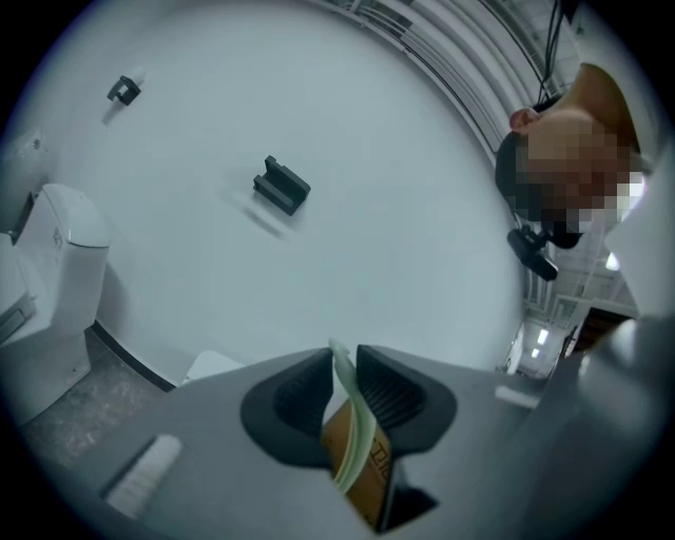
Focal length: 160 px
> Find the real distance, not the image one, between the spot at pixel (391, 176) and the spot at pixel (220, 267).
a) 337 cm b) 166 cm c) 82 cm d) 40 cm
c)
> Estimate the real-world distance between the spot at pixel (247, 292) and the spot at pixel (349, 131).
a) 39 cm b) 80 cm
b)
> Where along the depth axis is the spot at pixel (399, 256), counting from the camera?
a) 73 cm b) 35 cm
a)
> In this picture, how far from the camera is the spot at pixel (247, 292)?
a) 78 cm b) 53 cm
b)
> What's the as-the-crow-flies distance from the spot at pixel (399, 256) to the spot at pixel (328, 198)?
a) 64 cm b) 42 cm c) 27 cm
b)
